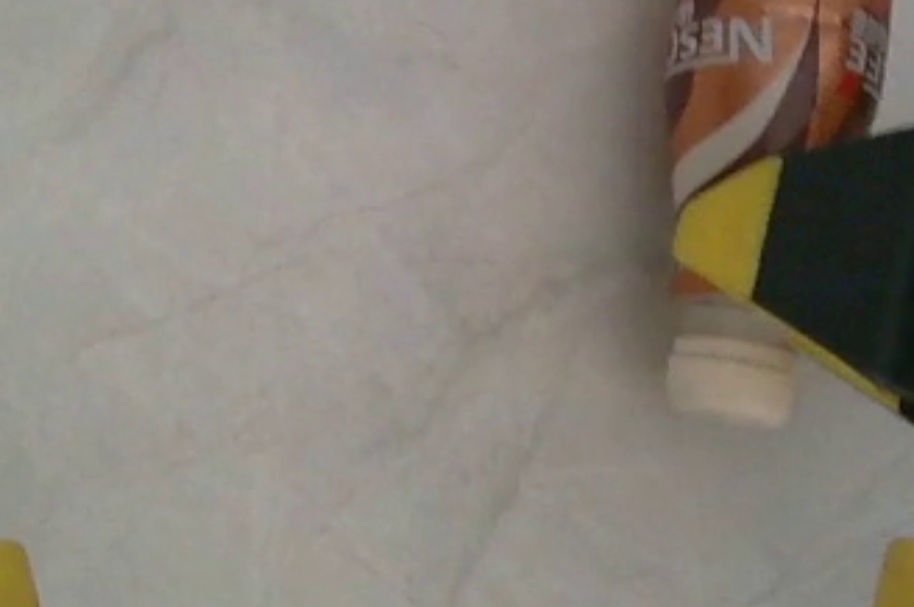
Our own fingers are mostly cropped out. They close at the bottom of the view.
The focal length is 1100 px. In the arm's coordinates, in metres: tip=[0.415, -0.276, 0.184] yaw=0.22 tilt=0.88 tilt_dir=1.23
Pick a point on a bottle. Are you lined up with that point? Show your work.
Bottle: pixel (781, 15)
Going straight down, the gripper lands at: (29, 527)
Offset right in the image: about 0.161 m
Offset up in the image: about 0.123 m
Image right, in the arm's axes = (cos(yaw), sin(yaw)) = (cos(0.22), sin(0.22)) = (0.976, 0.218)
Image up, in the arm's axes = (-sin(yaw), cos(yaw)) = (-0.218, 0.976)
Move = offset right * image right + offset up * image up = 0.161 * (0.976, 0.218) + 0.123 * (-0.218, 0.976) = (0.130, 0.155) m
Goal = tip + move = (0.415, -0.276) + (0.130, 0.155) = (0.545, -0.121) m
Distance to move = sqrt(0.130^2 + 0.155^2) = 0.202 m
Lined up (within 0.02 m)? 0.202 >= 0.02, so no
